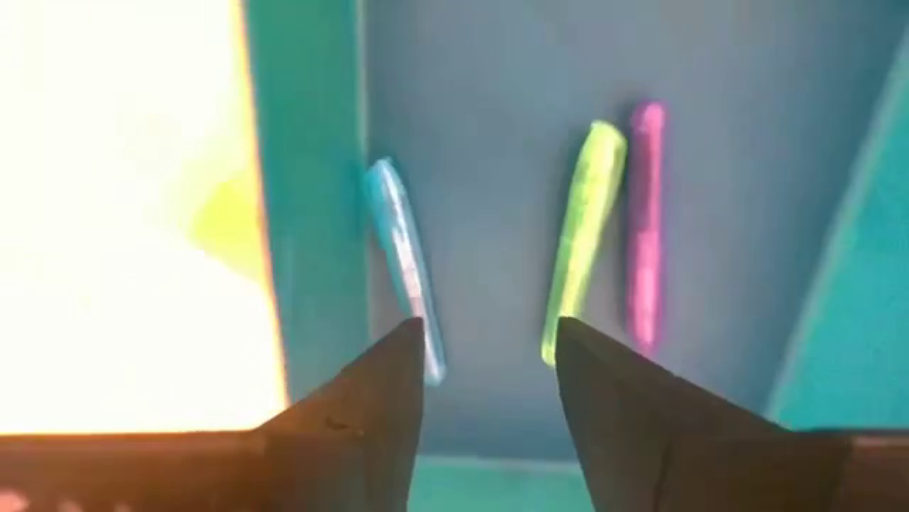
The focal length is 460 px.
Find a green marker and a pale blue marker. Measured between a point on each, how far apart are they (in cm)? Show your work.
Green marker: at (584, 233), depth ≈ 15.5 cm
Pale blue marker: at (401, 263), depth ≈ 16.6 cm
Gap across the image ≈ 6.4 cm
Depth gap = 16.6 − 15.5 = 1.1 cm
Distance = √(gap across the image² + depth gap²) = √(6.4² + 1.1²) = 6.5 cm
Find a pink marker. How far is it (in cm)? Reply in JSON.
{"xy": [648, 214], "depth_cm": 15.6}
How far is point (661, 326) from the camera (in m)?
0.176
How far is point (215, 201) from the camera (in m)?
0.167
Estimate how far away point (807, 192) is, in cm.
15.7
